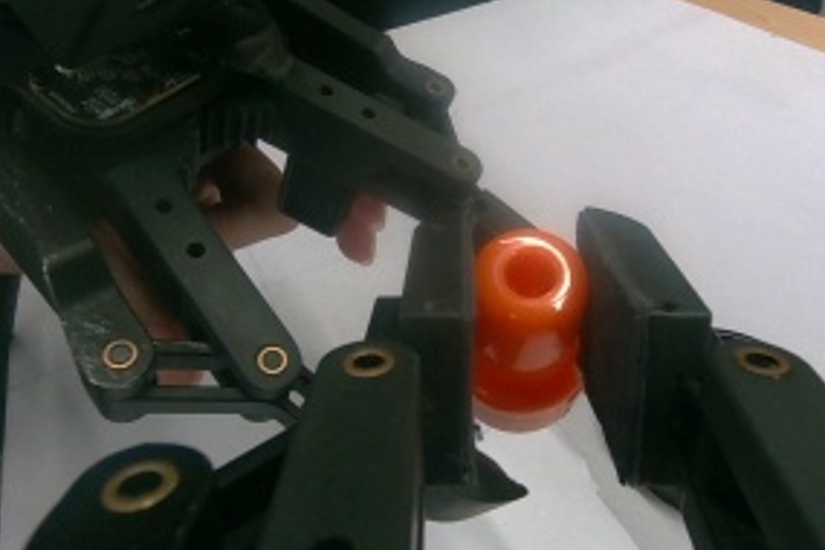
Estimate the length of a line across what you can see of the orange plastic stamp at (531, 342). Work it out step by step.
True size: about 3.1 cm
Endpoints: (531, 230), (531, 429)
Apparent size = 429 - 230 = 199 px
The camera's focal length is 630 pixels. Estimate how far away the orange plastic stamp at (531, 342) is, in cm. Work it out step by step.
Distance from the camera = focal length * true size / apparent size = 630 * 3.1 / 199 = 9.8 cm
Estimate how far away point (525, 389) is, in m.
0.095
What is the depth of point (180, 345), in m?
0.108
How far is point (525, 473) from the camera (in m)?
0.207
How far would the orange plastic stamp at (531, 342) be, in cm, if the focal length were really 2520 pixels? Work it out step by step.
Distance from the camera = focal length * true size / apparent size = 2520 * 3.1 / 199 = 39.3 cm
